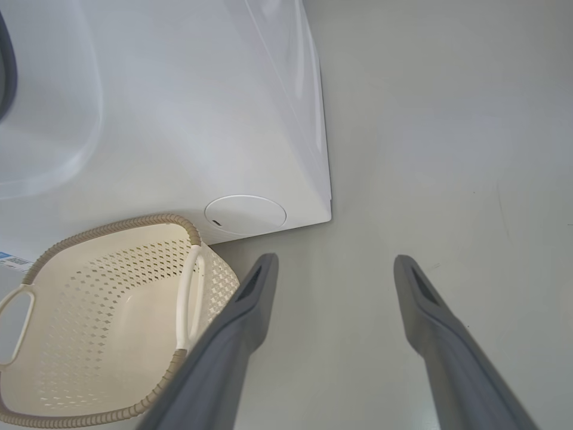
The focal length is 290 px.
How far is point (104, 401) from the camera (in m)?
0.389
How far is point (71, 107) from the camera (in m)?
0.243
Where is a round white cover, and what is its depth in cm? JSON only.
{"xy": [246, 214], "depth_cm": 37.9}
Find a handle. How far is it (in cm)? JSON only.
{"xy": [5, 322], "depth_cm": 34.6}
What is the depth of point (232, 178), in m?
0.316
